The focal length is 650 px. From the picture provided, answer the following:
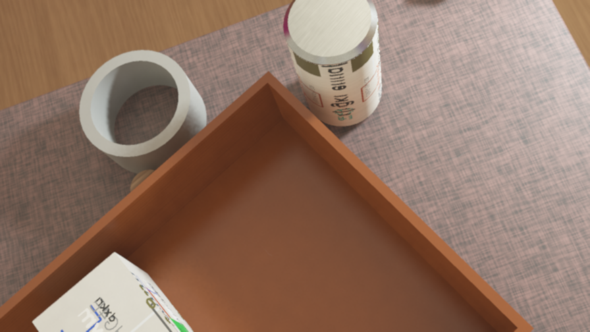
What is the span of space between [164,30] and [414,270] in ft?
3.75

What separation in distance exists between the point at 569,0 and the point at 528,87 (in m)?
0.96

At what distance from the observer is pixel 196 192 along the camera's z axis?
0.55m

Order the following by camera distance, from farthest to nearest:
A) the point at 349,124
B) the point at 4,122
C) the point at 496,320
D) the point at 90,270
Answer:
the point at 4,122, the point at 349,124, the point at 90,270, the point at 496,320

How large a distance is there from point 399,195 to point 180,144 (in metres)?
0.18

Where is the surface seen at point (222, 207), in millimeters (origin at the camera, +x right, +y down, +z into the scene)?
(-61, 35, 547)

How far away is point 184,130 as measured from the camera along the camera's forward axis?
53.4 centimetres

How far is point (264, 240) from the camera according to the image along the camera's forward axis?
0.53 m

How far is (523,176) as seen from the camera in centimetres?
52.1

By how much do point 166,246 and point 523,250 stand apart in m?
0.28

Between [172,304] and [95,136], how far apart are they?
15.1 centimetres

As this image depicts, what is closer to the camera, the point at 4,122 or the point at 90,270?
the point at 90,270

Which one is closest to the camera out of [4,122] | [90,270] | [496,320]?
[496,320]

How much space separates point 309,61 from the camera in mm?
449

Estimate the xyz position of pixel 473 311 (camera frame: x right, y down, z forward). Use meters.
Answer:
(0.134, 0.109, 0.491)

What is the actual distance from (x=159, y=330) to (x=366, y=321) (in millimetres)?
157

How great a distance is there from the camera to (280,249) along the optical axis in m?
0.53

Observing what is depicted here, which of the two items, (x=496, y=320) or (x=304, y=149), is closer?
(x=496, y=320)

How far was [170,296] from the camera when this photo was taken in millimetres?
530

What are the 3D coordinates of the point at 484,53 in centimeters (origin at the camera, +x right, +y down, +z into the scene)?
(16.2, -9.6, 55.8)

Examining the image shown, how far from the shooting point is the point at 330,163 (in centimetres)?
53.6

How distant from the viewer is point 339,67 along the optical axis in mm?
450

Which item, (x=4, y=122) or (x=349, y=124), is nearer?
(x=349, y=124)
